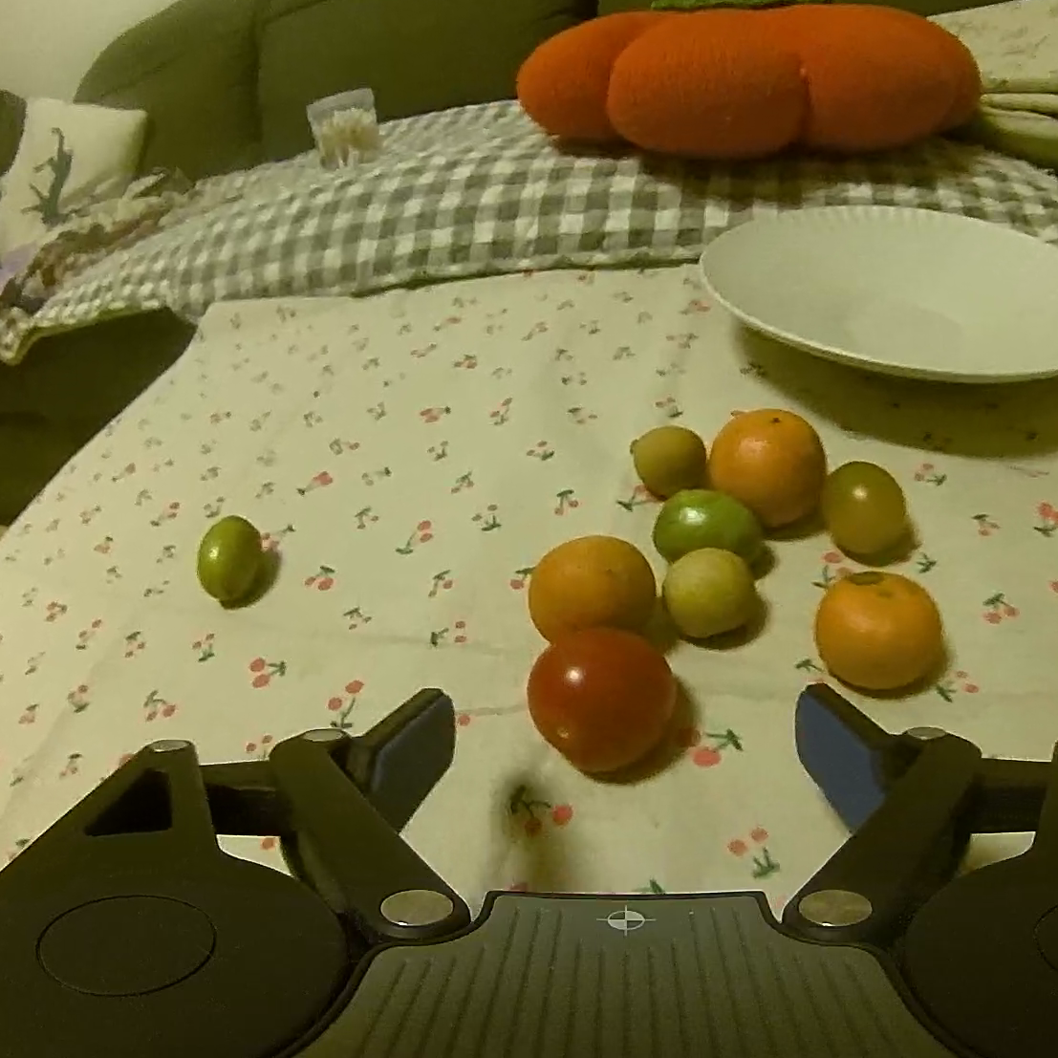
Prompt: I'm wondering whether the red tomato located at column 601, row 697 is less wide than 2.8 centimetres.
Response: No.

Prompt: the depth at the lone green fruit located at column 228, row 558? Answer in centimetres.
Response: I'd say 24.8 centimetres.

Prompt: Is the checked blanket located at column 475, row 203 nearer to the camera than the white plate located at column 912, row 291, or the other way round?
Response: It's the white plate.

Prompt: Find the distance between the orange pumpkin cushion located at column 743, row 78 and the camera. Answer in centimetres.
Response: 37.6 centimetres, roughly.

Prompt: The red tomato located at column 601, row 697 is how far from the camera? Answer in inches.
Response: Around 6.8 inches.

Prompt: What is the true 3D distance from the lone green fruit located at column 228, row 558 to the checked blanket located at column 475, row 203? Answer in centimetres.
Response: Around 32.6 centimetres, point to point.

